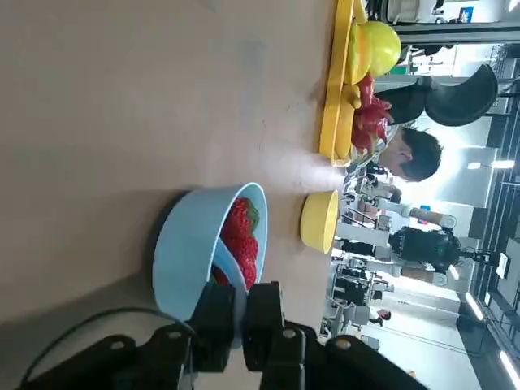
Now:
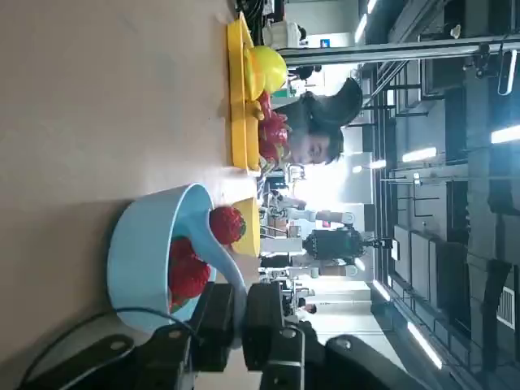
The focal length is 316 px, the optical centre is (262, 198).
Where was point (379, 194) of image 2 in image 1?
[496, 199]
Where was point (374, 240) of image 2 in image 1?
[477, 252]
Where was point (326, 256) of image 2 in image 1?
[412, 257]
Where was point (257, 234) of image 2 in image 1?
[332, 228]
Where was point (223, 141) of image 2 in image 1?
[310, 127]
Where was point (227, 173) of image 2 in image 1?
[308, 161]
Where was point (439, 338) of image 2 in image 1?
out of view
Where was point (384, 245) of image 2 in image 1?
[488, 261]
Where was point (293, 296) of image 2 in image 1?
[370, 287]
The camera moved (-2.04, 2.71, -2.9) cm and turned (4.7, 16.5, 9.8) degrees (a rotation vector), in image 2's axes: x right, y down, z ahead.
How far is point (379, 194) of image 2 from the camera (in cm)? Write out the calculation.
Match in image 1: (496, 199)
Lens distortion: small
Without the rotation = (496, 199) rotated by (-4.7, -16.5, -9.8) degrees = (377, 196)
Disparity in x = 377 - 379 = -2 px, too small to triangulate
Depth ≈ 726.0 cm
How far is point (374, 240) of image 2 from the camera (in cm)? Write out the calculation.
Match in image 1: (477, 252)
Lens distortion: small
Without the rotation = (477, 252) rotated by (-4.7, -16.5, -9.8) degrees = (372, 244)
Disparity in y = 244 - 240 = 4 px, too small to triangulate
Depth ≈ 251.3 cm
